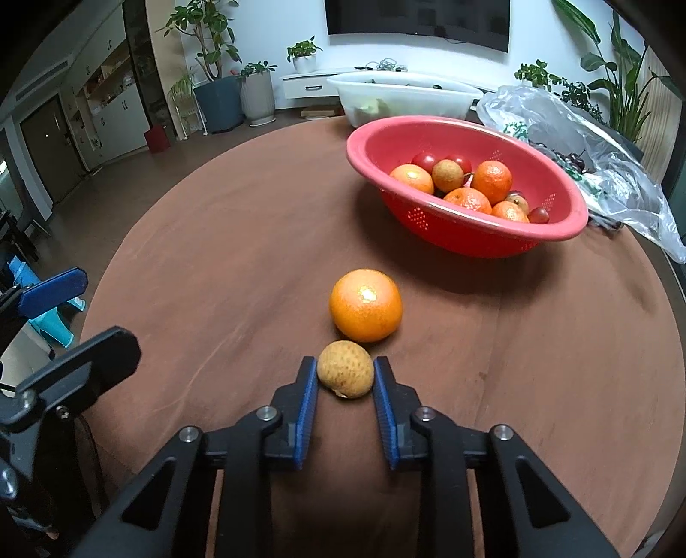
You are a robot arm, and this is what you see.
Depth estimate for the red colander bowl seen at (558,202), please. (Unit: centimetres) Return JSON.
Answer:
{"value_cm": 15.1}
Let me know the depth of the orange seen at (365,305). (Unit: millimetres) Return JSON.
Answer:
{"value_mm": 121}
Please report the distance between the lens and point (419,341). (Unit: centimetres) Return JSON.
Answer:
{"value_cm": 13.8}
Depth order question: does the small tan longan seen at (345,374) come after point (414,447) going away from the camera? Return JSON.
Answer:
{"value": true}
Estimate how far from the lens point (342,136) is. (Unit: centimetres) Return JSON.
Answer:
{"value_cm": 32.8}
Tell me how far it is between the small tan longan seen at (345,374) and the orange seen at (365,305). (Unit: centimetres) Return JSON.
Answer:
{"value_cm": 3.3}
